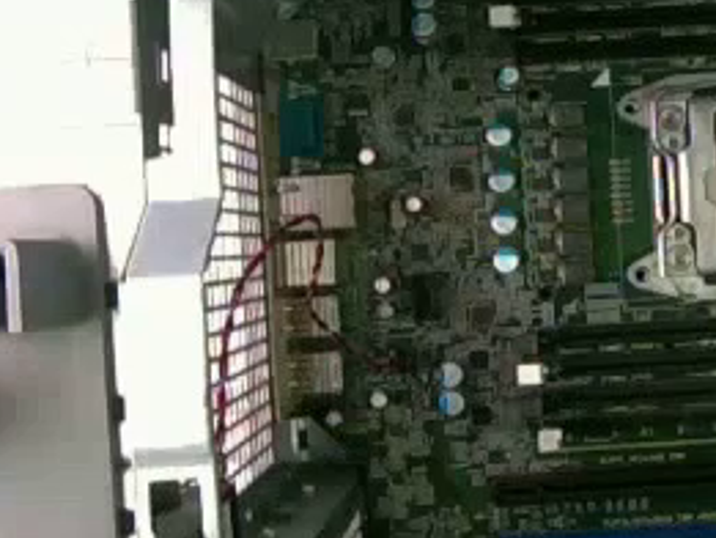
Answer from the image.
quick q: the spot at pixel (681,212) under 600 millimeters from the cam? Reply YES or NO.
YES
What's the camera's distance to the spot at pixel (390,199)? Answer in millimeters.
roughly 359 millimeters
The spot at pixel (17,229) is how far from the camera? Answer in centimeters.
roughly 39.3 centimeters
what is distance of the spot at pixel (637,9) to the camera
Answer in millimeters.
roughly 342 millimeters
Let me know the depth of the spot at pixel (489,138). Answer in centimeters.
roughly 35.2 centimeters
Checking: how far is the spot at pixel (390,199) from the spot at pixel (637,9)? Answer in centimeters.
roughly 10.2 centimeters
